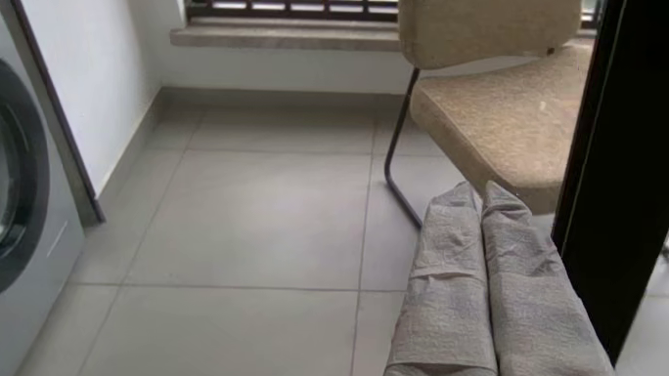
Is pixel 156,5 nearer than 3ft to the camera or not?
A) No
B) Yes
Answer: A) No
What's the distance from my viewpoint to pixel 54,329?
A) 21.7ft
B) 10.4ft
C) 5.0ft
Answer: C) 5.0ft
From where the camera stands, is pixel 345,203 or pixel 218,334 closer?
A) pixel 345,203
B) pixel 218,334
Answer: B) pixel 218,334
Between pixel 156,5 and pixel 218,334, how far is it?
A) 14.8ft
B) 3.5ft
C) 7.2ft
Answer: B) 3.5ft
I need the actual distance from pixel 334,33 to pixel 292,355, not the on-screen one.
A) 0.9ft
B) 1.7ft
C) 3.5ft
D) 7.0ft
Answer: C) 3.5ft
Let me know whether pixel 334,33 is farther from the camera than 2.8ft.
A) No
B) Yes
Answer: B) Yes
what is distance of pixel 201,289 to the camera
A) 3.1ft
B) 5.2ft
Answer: B) 5.2ft
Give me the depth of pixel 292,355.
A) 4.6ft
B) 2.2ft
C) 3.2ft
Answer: A) 4.6ft
